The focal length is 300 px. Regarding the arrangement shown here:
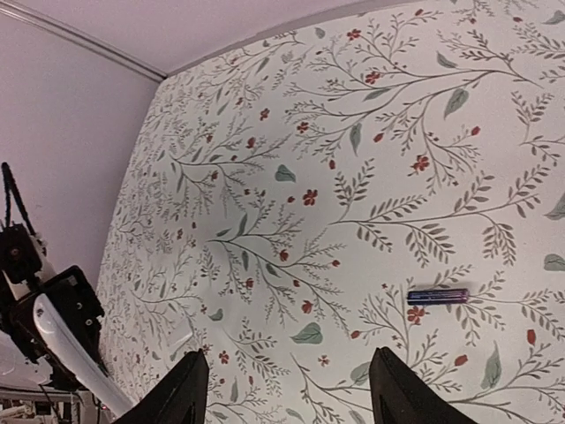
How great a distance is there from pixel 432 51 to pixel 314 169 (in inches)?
6.33

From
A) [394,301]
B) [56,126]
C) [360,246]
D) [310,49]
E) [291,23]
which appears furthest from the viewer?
[56,126]

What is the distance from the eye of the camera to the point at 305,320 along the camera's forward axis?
0.251 m

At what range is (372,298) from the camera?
0.711 feet

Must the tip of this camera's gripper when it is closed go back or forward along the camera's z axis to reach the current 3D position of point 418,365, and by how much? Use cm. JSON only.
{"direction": "forward", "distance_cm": 8.6}

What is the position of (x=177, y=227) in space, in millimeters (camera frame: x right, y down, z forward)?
(-161, 25, 439)

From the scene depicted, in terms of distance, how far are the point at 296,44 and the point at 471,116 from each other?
25.6 centimetres

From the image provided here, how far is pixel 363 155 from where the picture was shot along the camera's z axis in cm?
25.4

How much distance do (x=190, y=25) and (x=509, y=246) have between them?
591 millimetres

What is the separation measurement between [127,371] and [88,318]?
13.10 inches

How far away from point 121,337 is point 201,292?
31.4 cm

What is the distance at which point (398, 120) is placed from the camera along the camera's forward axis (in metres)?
0.238

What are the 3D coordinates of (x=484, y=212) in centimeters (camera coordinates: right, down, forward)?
(13.7, 0.1, 17.6)

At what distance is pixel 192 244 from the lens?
401 millimetres

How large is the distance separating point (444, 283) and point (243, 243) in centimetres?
21.4

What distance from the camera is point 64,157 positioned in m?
0.619

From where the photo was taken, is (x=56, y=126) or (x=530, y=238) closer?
(x=530, y=238)

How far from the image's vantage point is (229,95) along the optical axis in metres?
0.433

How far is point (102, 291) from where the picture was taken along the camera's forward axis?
2.115ft

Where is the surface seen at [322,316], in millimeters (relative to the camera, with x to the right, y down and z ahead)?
(32, 89, 241)

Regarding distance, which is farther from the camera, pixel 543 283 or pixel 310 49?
pixel 310 49

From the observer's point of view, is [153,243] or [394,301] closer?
[394,301]

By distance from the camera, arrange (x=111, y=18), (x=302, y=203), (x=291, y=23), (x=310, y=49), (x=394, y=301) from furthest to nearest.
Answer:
(x=111, y=18) → (x=291, y=23) → (x=310, y=49) → (x=302, y=203) → (x=394, y=301)

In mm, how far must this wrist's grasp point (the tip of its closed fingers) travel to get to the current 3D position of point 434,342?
137

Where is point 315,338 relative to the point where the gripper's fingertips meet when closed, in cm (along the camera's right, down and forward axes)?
(2.6, 5.6, 14.6)

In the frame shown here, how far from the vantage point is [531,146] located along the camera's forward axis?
0.520 ft

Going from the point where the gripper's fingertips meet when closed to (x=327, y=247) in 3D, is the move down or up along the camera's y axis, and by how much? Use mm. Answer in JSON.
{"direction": "up", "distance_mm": 21}
